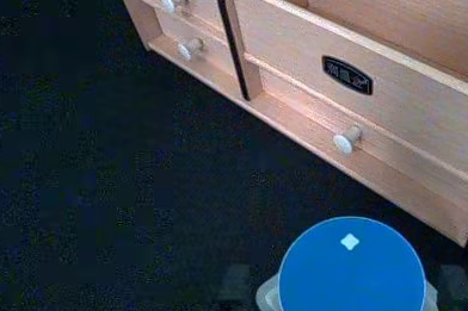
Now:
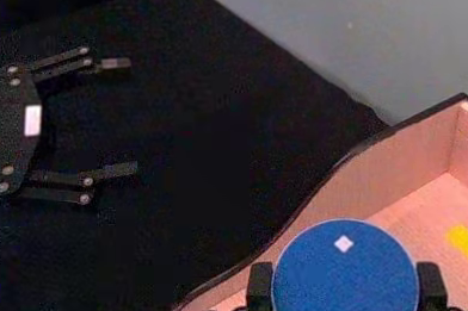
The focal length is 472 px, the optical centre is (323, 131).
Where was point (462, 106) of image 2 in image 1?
out of view
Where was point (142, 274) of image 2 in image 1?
[70, 7]
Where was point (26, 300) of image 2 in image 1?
out of view
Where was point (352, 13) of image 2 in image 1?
out of view
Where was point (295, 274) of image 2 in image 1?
moved
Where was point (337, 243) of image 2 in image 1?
moved
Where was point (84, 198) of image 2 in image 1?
out of view
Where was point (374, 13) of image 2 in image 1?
out of view
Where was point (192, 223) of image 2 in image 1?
out of view
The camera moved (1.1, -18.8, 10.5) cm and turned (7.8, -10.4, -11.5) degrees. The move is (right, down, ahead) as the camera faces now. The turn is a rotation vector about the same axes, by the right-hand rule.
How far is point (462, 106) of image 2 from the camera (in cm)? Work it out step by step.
In image 1: out of view, so can't triangulate
Estimated depth ≈ 26.0 cm
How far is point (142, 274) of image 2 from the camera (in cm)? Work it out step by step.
In image 1: (70, 7)
Lens distortion: small
With the camera's turn undone = (70, 7) rotated by (-7.8, 10.4, 11.5) degrees = (197, 45)
Parallax in y = 45 - 274 = -229 px
Pixels from centre = 45 - 131 = -86 px
Depth = (focal length · move down - pixels from centre · move ahead) / parallax = (472 · (-18.8) - (-86) · 10.5) / (-229) = (-8873.6 - (-903)) / (-229) = -7970.6 / (-229) = 34.8 cm
